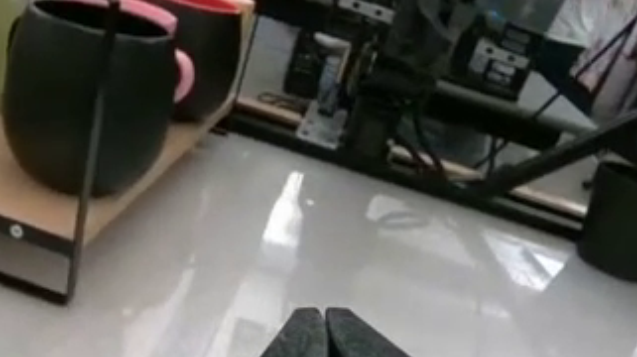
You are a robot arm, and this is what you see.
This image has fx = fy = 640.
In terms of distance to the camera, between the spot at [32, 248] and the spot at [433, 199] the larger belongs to the spot at [433, 199].
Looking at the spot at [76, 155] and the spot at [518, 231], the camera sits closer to the spot at [76, 155].
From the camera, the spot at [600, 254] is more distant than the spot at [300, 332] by 60.7 centimeters.
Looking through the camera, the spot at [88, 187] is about 34.8 centimeters away.
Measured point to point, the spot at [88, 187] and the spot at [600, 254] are 56.0 centimeters apart.
